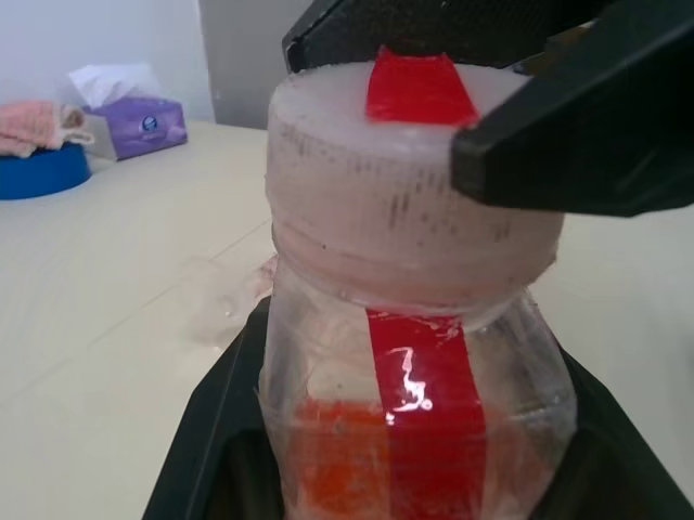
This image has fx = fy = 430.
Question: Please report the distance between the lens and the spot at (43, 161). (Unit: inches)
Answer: Depth: 18.4 inches.

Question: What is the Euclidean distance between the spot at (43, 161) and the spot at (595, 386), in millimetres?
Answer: Roughly 566 millimetres in a straight line.

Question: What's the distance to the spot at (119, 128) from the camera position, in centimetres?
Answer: The depth is 56.8 centimetres.

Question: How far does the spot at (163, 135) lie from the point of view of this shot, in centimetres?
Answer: Around 61.9 centimetres.

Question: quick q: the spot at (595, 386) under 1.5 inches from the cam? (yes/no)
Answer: No

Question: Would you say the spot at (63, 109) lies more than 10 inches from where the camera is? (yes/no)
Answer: Yes

